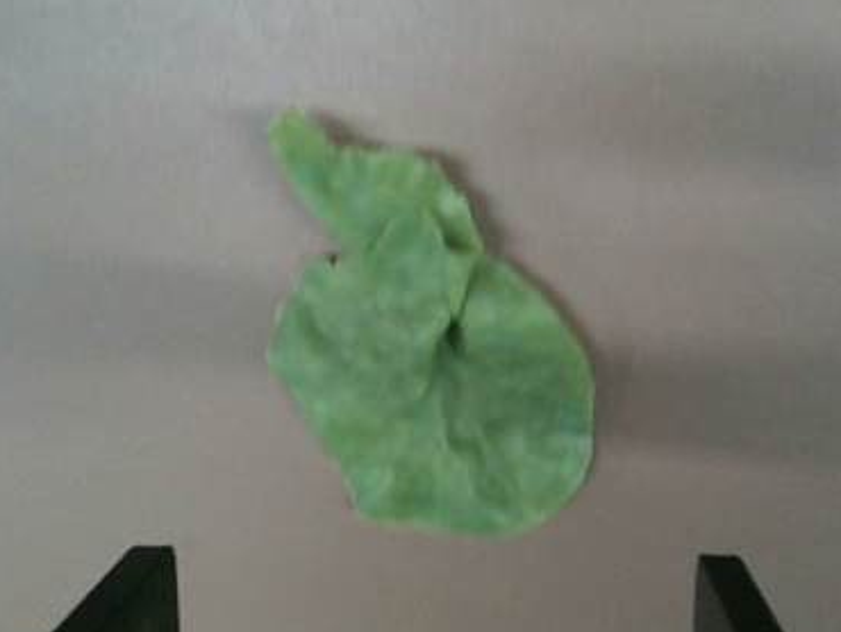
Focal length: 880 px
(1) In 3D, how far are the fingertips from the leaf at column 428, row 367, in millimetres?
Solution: 125mm.
